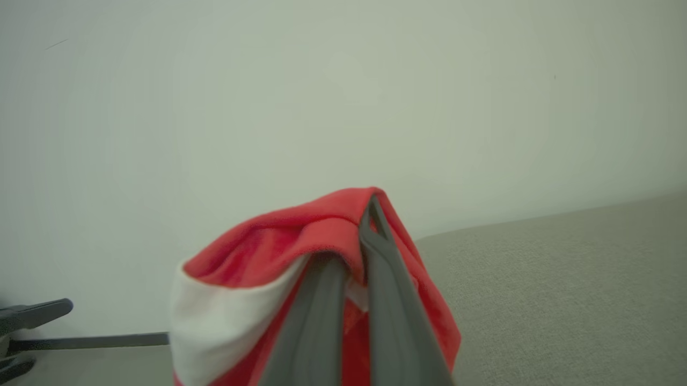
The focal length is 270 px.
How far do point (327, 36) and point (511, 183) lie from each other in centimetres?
46.8

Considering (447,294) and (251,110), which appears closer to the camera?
(447,294)

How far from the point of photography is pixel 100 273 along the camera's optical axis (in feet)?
2.31

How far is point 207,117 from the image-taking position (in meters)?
0.54

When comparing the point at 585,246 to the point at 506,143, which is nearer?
the point at 585,246

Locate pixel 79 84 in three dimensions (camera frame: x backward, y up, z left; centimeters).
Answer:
(-51.8, 21.5, 53.8)

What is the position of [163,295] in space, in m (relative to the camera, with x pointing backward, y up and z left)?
(-0.703, -0.283, 0.485)

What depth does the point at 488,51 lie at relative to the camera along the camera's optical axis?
466 mm

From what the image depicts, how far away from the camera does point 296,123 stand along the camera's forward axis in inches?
21.04

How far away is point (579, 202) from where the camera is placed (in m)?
0.56

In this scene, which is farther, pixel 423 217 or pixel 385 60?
pixel 423 217

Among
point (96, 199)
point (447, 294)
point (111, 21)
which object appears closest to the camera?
point (447, 294)

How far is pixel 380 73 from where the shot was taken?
0.49 m

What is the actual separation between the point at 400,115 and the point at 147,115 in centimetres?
51.3

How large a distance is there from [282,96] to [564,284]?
1.700ft

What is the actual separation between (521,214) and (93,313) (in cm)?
119.2

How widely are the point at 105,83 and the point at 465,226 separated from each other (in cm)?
81.1

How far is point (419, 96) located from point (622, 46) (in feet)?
1.17

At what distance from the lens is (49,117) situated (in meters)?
0.55

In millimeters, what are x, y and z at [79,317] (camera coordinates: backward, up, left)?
(-770, -388, 806)

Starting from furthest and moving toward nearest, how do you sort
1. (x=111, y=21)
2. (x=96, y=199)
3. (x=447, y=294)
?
(x=96, y=199) > (x=111, y=21) > (x=447, y=294)

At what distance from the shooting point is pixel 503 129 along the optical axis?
1.691ft

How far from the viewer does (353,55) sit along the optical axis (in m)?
0.48
